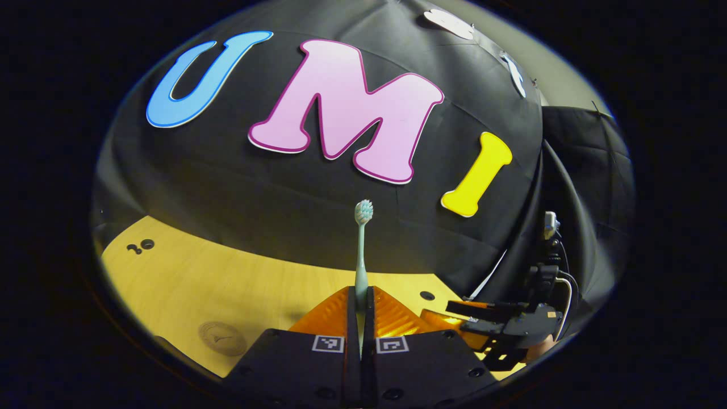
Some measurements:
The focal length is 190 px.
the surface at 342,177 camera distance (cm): 37.1
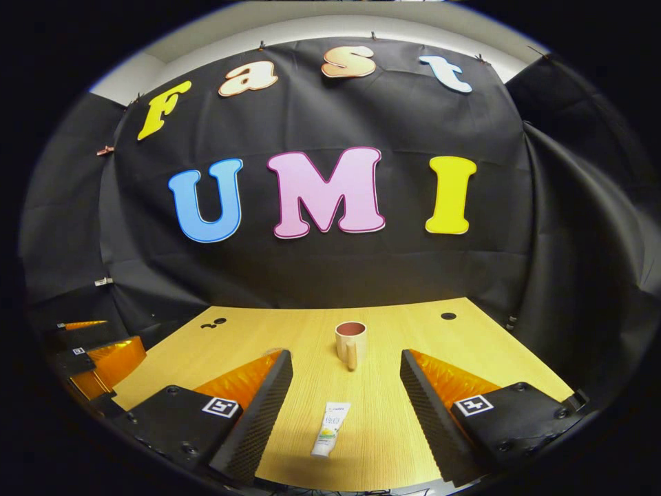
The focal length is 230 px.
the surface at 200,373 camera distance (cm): 42.3
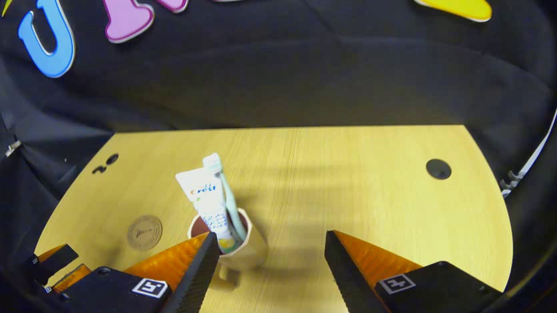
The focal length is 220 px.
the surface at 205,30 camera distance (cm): 26.7
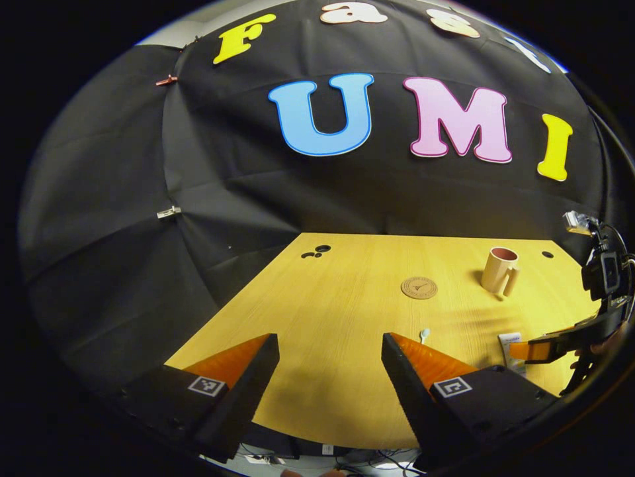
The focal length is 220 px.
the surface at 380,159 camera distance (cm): 59.3
